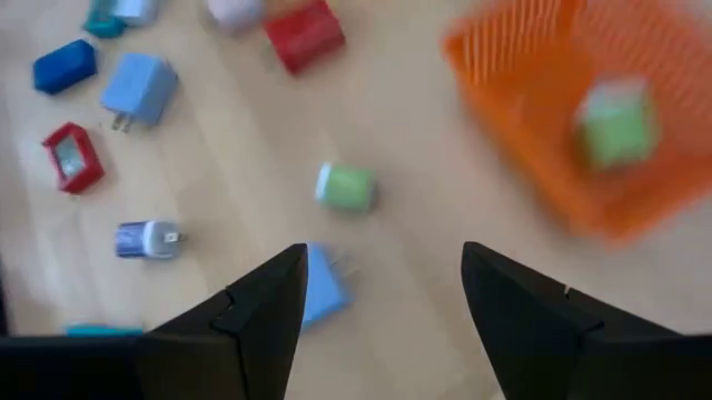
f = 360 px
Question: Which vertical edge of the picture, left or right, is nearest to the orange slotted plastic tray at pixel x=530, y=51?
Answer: right

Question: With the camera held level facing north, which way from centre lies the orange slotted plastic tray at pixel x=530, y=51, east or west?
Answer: east

